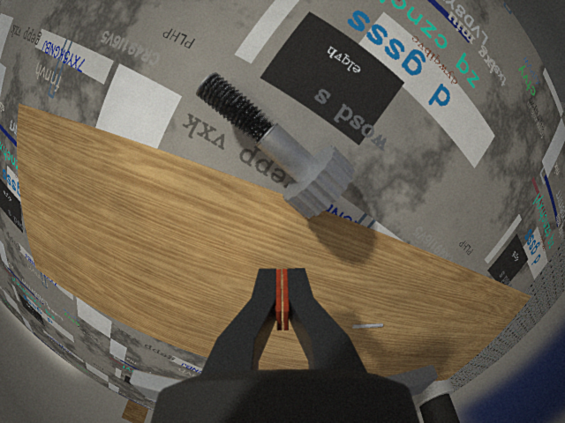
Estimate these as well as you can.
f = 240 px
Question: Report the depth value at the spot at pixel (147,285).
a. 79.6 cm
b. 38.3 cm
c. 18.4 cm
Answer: c.

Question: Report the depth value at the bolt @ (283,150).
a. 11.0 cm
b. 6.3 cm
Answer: a.

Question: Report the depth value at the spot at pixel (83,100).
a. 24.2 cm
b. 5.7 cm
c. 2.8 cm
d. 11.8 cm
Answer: d.

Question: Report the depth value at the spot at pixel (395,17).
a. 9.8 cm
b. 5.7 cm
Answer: a.

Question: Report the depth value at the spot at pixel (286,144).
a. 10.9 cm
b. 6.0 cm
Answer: a.

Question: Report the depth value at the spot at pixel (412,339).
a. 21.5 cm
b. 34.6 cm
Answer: a.

